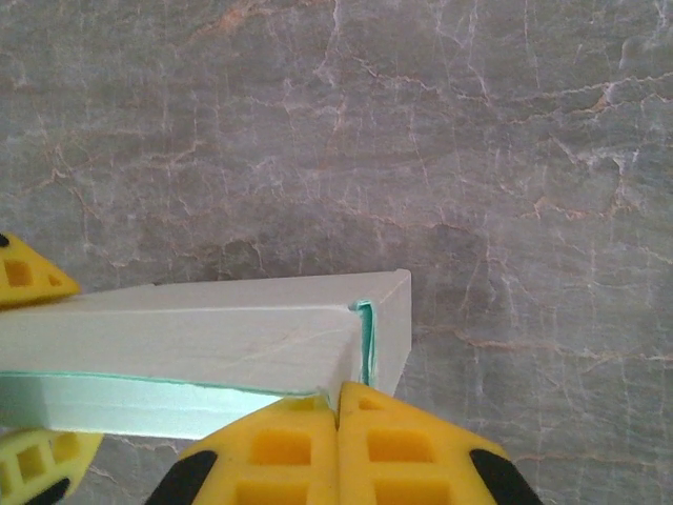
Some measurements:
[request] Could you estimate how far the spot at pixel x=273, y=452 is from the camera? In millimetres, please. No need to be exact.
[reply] approx. 73 millimetres
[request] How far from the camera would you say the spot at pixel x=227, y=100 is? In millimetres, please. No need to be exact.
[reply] approx. 232 millimetres
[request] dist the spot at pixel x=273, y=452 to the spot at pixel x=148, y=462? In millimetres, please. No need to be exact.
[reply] approx. 229 millimetres
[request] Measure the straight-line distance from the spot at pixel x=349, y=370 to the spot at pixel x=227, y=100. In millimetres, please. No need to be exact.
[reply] approx. 189 millimetres
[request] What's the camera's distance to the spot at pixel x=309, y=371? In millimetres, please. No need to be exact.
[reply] approx. 83 millimetres
